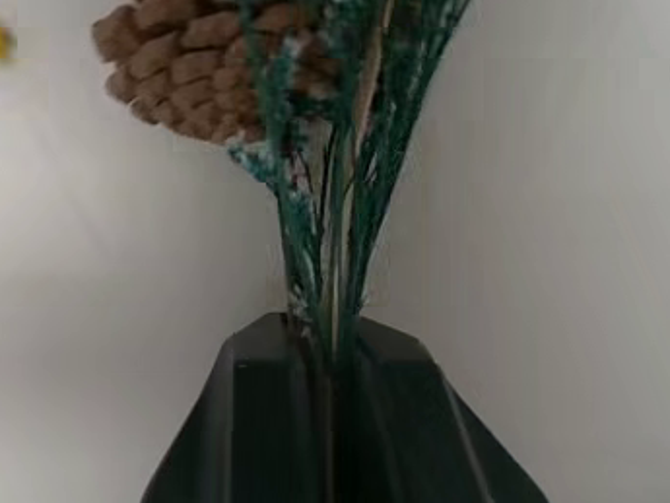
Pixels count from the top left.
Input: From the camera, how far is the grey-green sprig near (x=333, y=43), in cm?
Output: It's about 8.7 cm away.
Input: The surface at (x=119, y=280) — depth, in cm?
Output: Depth: 10.6 cm.
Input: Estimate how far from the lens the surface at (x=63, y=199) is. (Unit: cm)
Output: It's about 10.7 cm away.
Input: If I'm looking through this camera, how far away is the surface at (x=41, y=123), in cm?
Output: The surface at (x=41, y=123) sits about 10.7 cm away.
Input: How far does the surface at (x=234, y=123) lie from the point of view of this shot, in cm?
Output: Around 9.1 cm.
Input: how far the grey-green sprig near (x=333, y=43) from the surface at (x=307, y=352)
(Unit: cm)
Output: Approximately 3.5 cm.
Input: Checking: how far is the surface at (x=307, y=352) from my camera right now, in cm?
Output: I'd say 8.8 cm.
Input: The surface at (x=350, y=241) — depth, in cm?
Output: Its depth is about 9.1 cm.
